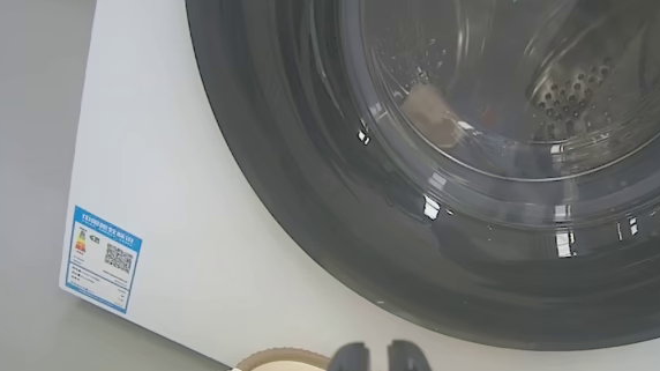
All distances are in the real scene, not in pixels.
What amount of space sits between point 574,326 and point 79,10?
3.712 ft

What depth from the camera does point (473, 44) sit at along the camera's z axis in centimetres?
40.8

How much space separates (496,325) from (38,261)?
20.29 inches

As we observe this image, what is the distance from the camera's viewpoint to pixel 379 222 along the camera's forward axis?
44.1cm

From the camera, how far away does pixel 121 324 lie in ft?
2.057

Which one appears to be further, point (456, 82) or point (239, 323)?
point (239, 323)

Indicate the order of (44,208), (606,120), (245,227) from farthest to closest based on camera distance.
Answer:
(44,208) > (245,227) > (606,120)

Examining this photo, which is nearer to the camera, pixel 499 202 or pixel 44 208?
pixel 499 202

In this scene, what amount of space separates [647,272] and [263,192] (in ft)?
0.985

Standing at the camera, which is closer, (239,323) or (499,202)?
(499,202)

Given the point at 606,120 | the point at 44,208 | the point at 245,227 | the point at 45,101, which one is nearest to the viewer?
the point at 606,120

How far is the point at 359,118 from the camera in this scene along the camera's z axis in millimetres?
438

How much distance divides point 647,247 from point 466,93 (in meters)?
0.177

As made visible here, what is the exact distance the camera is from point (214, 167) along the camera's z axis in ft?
1.618

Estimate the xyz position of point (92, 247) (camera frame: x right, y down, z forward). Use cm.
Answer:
(-22.7, 6.2, 57.0)

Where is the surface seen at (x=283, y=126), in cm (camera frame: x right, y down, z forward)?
(-3.2, -4.1, 43.1)

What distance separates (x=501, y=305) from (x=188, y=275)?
0.981 ft

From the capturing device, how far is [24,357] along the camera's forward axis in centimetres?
55.5

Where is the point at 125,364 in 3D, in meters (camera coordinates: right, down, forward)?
(-0.212, 0.186, 0.587)

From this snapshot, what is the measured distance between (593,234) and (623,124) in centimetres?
8.2

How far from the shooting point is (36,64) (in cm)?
100.4

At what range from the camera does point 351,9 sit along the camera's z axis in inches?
16.54

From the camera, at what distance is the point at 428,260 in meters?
0.439
